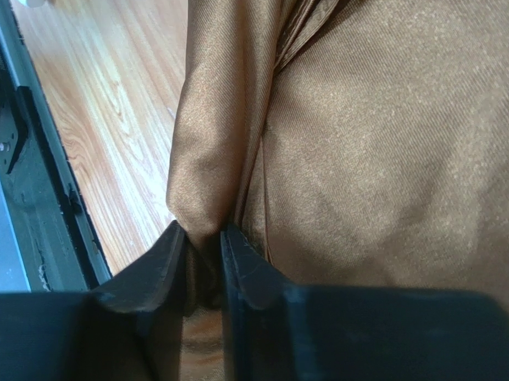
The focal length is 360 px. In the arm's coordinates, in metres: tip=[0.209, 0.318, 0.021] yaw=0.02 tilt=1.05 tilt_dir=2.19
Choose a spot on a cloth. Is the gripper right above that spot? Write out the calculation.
Cloth: at (368, 130)
Spot straight below the gripper: (223, 224)
Gap right in the image ~ 0.063 m
Gap up in the image ~ 0.038 m
Image right, in the arm's axes = (cos(yaw), sin(yaw)) = (cos(0.02), sin(0.02)) = (1.000, 0.020)
Image up, in the arm's axes = (-sin(yaw), cos(yaw)) = (-0.020, 1.000)
Move = gap right * image right + gap up * image up = 0.063 * (1.000, 0.020) + 0.038 * (-0.020, 1.000) = (0.062, 0.039) m
New position = tip + move = (0.209, 0.318) + (0.062, 0.039) = (0.271, 0.357) m
Length of the move = sqrt(0.062**2 + 0.039**2) = 0.073 m
Lined up (within 0.02 m)? 0.073 >= 0.02, so no
